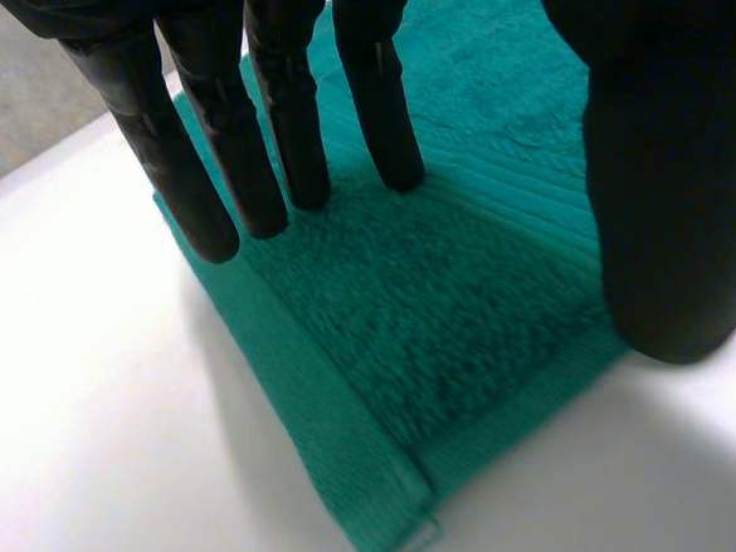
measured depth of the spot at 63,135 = 23 in
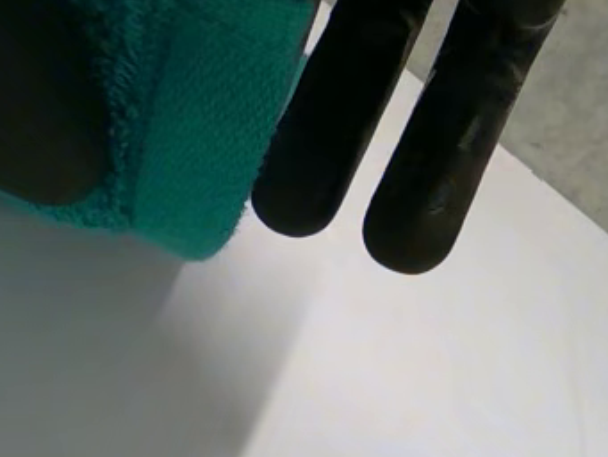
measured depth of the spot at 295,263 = 10 in
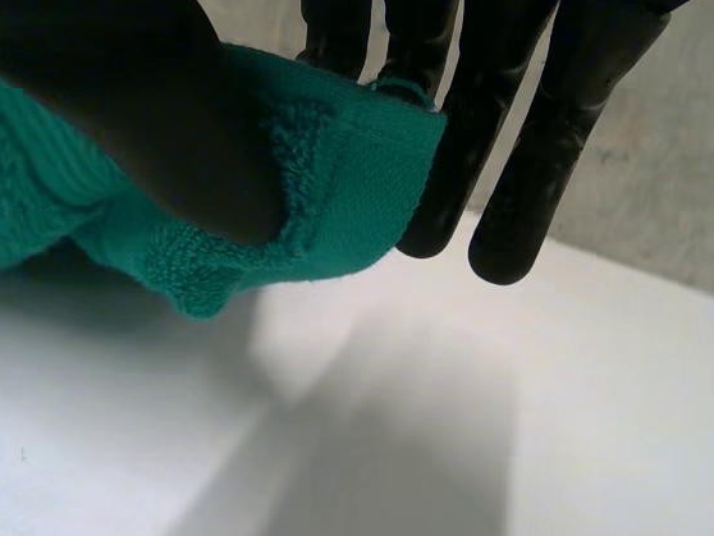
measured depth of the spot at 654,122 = 21 in
